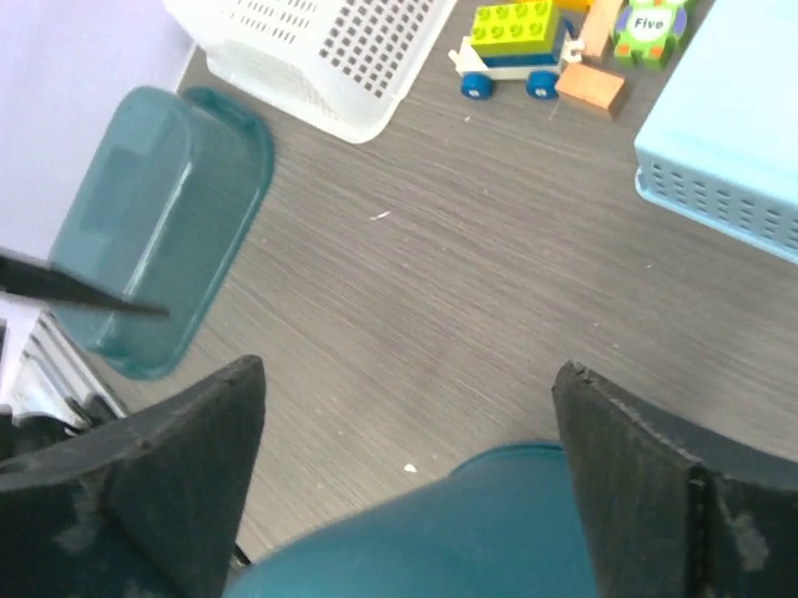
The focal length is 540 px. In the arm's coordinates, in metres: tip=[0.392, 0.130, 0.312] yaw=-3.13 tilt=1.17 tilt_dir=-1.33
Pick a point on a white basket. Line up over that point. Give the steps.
White basket: pixel (326, 56)
Going straight down, the gripper lands at: (599, 413)
Offset right in the picture ≈ -0.200 m
Offset up in the picture ≈ 0.319 m
Picture right, in the arm's axes = (cos(yaw), sin(yaw)) = (cos(-3.13), sin(-3.13)) = (-1.000, -0.012)
Picture up, in the arm's axes = (-sin(yaw), cos(yaw)) = (0.012, -1.000)
Move = offset right × picture right + offset up × picture up = -0.200 × (-1.000, -0.012) + 0.319 × (0.012, -1.000) = (0.204, -0.317) m
Goal = tip + move = (0.392, 0.130) + (0.204, -0.317) = (0.596, -0.187) m
Length of the move = √(0.204² + (-0.317)²) = 0.377 m
Lined up already (within 0.02 m)? 0.377 ≥ 0.02, so no
